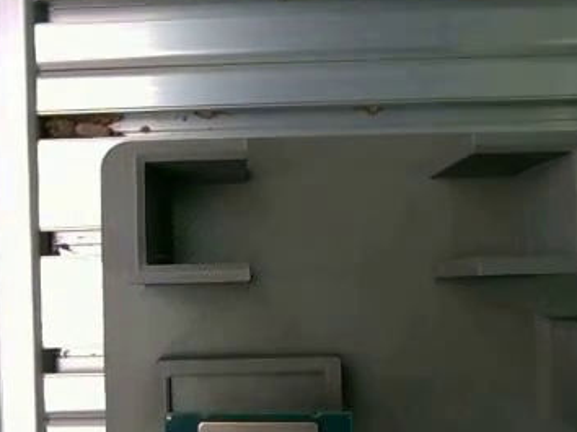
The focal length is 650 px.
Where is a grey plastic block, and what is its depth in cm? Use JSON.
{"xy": [522, 217], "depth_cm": 20.4}
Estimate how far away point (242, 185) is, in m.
0.212
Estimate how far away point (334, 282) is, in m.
0.210
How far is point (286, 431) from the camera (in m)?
0.158
